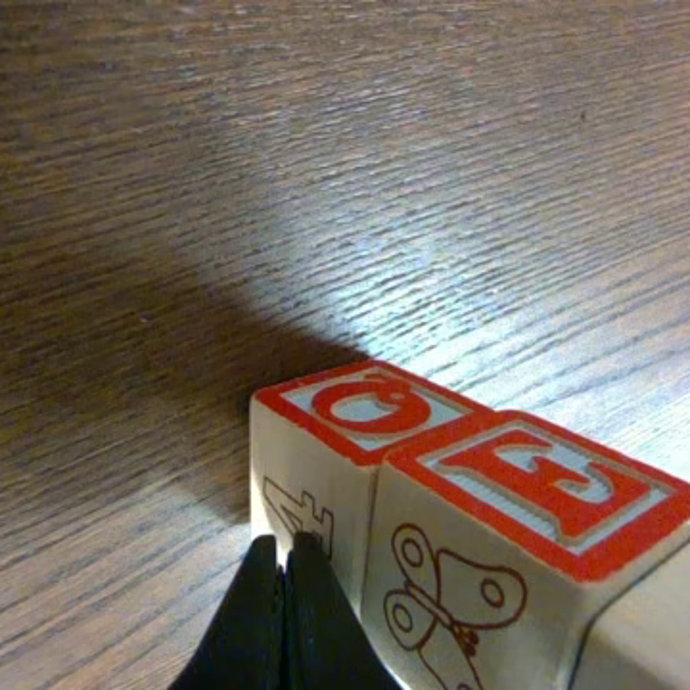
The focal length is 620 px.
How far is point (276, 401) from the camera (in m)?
0.102
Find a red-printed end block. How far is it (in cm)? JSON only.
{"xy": [577, 501], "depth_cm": 7.3}
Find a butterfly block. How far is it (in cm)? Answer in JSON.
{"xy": [526, 520], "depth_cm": 7.0}
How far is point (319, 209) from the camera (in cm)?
10.4
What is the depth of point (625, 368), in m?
0.169
